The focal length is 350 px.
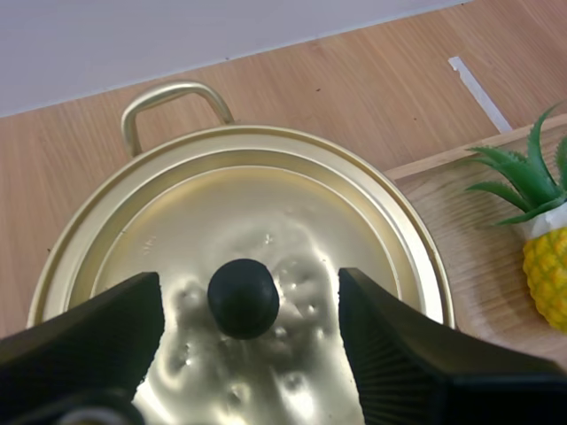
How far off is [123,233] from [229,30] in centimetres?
19.6

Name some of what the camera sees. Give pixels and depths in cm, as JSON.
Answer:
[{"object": "black lid knob", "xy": [243, 298], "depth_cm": 11.7}, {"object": "pineapple", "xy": [544, 266], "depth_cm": 18.5}]

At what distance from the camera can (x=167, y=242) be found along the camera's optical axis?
155mm

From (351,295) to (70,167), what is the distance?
22.7 centimetres

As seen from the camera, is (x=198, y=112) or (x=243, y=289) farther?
(x=198, y=112)

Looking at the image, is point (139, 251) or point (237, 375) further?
point (139, 251)

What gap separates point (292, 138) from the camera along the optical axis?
0.17 meters

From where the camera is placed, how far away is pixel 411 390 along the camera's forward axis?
66 millimetres

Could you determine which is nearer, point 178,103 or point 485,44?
point 178,103

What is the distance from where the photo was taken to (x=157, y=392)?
131mm

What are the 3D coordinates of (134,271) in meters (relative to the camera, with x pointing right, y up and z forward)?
(-0.068, -0.026, 0.150)

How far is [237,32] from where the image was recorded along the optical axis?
0.907ft

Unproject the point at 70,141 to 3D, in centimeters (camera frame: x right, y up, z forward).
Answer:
(-16.1, 5.2, 25.0)

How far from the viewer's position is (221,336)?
13.5 centimetres

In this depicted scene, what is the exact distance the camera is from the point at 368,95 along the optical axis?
0.28m

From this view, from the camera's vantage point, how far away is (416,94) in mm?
286

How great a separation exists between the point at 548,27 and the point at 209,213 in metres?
0.38

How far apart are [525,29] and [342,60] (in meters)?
0.19
